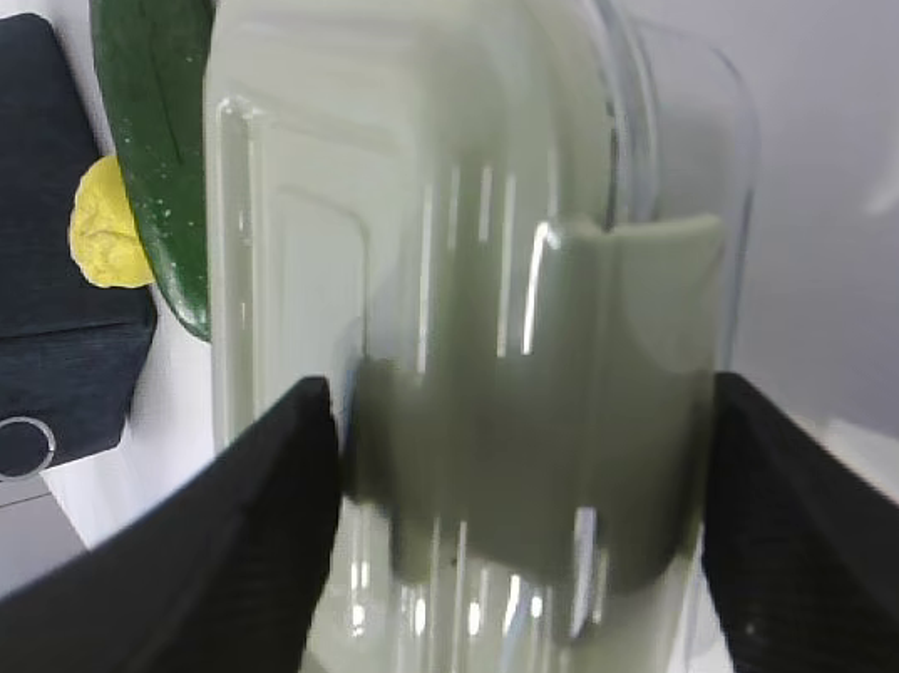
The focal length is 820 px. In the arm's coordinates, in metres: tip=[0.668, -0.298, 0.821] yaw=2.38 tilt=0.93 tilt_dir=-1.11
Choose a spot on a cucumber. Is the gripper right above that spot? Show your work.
Cucumber: pixel (149, 4)
Going straight down, the gripper lands at: (516, 431)
Gap right in the picture ~ -0.214 m
Gap up in the picture ~ 0.086 m
Picture right, in the arm's axes = (cos(yaw), sin(yaw)) = (cos(2.38), sin(2.38)) = (-0.724, 0.690)
Picture up, in the arm's axes = (-sin(yaw), cos(yaw)) = (-0.690, -0.724)
Move = gap right * picture right + gap up * picture up = -0.214 * (-0.724, 0.690) + 0.086 * (-0.690, -0.724) = (0.096, -0.210) m
Goal = tip + move = (0.668, -0.298) + (0.096, -0.210) = (0.764, -0.508) m
Distance to move = sqrt(0.096**2 + (-0.210)**2) = 0.231 m
Lined up (within 0.02 m)? 0.231 >= 0.02, so no
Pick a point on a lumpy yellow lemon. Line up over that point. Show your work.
Lumpy yellow lemon: pixel (106, 246)
Going straight down, the gripper lands at: (516, 431)
Gap right in the picture ~ -0.249 m
Gap up in the picture ~ 0.002 m
Picture right, in the arm's axes = (cos(yaw), sin(yaw)) = (cos(2.38), sin(2.38)) = (-0.724, 0.690)
Picture up, in the arm's axes = (-sin(yaw), cos(yaw)) = (-0.690, -0.724)
Move = gap right * picture right + gap up * picture up = -0.249 * (-0.724, 0.690) + 0.002 * (-0.690, -0.724) = (0.179, -0.173) m
Goal = tip + move = (0.668, -0.298) + (0.179, -0.173) = (0.847, -0.471) m
Distance to move = sqrt(0.179**2 + (-0.173)**2) = 0.249 m
Lined up before the move (within 0.02 m)? 0.249 >= 0.02, so no
